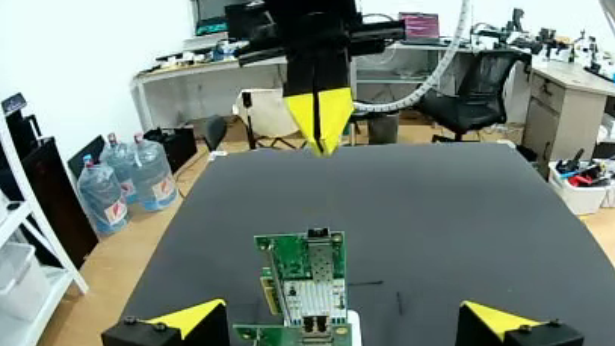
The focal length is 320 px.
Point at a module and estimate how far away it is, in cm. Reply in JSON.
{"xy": [304, 274], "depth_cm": 23.5}
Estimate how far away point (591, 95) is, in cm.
144.1
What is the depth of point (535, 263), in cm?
36.5
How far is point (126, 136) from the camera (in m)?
2.198
